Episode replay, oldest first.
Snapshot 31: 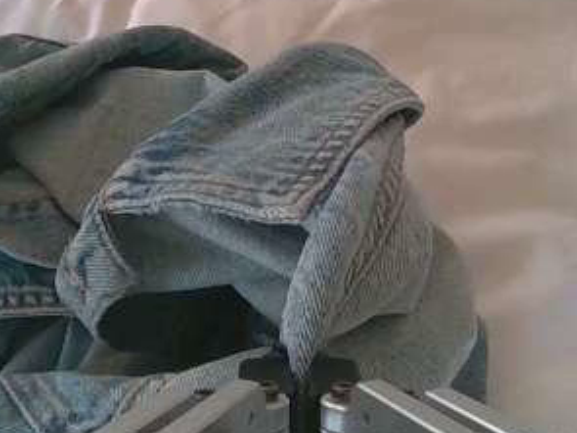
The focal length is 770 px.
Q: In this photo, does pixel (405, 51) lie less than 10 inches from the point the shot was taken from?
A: No.
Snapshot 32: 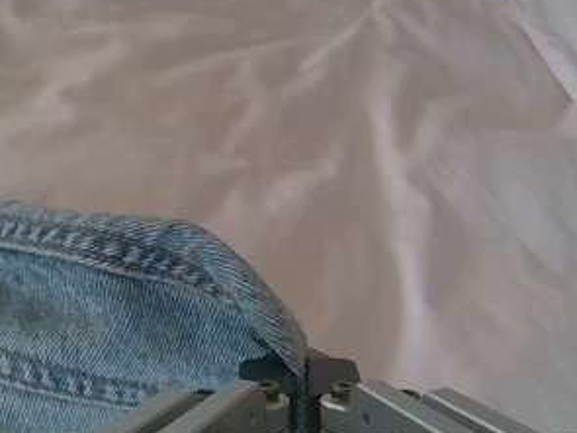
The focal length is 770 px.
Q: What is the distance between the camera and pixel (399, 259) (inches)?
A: 20.2
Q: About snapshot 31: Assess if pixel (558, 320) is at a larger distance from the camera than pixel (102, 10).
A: No.
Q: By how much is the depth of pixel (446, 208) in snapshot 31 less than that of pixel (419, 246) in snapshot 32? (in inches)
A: 2.8
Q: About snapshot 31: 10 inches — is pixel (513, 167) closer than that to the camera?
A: No.
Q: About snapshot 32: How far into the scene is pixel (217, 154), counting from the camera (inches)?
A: 20.6
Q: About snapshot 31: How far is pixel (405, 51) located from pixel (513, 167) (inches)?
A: 4.2
